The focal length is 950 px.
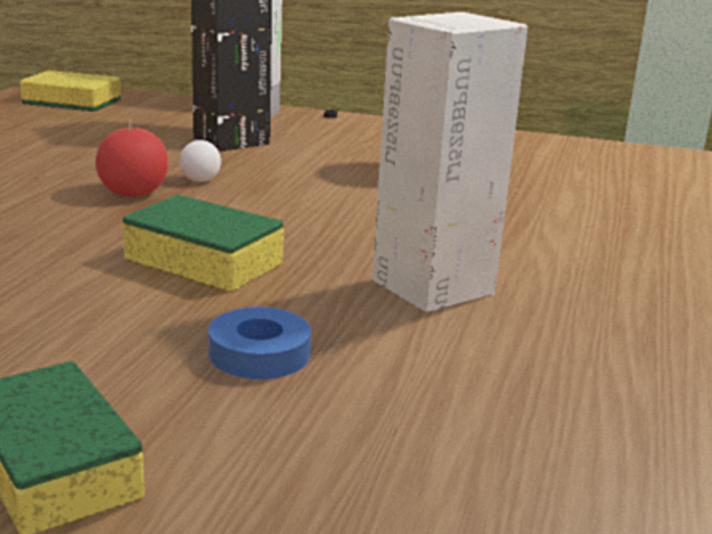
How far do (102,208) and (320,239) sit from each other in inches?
8.68

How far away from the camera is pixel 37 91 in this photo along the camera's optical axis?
1245 millimetres

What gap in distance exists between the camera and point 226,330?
0.63 m

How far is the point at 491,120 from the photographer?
2.264 ft

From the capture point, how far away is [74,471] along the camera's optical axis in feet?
1.50

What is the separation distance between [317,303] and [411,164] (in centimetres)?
12.6

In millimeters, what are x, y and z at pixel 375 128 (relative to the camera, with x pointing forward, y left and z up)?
(1213, -24, 176)

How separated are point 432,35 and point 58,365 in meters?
0.33

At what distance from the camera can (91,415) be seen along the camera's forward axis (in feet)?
1.64

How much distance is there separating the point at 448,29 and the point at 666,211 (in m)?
0.41

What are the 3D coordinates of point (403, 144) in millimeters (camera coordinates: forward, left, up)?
(704, -35, 90)

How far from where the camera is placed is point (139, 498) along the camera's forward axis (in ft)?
1.60

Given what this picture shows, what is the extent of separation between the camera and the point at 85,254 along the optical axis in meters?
0.79

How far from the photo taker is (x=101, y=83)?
1246mm

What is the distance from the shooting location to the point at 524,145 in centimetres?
116.4

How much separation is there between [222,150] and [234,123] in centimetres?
3.4

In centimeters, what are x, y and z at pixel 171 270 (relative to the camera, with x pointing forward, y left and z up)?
(75.8, 15.0, -0.3)
